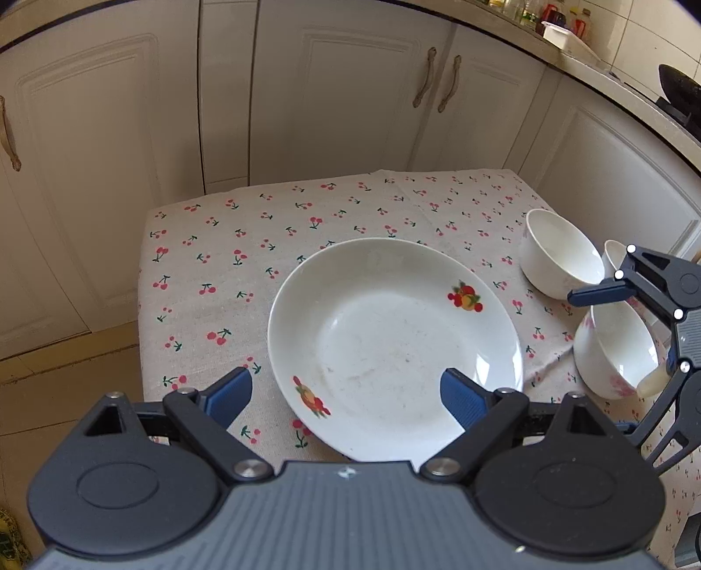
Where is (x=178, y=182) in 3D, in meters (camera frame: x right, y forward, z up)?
(-0.302, 0.502, 0.201)

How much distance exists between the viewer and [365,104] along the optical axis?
552mm

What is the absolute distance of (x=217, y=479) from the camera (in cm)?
5.2

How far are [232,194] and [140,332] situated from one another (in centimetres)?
17.5

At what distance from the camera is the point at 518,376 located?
204 millimetres

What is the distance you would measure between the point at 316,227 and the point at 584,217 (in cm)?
77.5

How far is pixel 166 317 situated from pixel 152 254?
7.4 cm

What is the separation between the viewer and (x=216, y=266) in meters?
0.26

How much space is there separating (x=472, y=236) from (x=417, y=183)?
0.10m

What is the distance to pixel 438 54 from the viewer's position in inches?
19.90

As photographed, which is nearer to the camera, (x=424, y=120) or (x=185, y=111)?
(x=185, y=111)

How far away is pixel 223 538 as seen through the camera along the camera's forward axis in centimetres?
3.5

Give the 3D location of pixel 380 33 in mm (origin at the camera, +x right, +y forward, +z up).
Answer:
(57, 436, 457)

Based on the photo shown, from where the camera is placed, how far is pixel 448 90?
22.96 inches

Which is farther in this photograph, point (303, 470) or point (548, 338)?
point (548, 338)

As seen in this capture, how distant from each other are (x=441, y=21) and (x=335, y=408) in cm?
66.9

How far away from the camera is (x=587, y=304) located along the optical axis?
0.20 m

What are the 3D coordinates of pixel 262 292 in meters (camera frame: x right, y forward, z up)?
(-0.067, 0.250, 0.002)

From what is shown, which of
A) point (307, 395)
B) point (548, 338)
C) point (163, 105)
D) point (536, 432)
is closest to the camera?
point (536, 432)

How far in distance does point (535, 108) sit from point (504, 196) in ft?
1.82

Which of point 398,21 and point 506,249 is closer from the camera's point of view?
point 506,249

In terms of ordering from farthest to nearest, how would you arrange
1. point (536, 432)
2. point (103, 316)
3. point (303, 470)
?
point (103, 316)
point (536, 432)
point (303, 470)

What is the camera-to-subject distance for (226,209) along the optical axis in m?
0.30
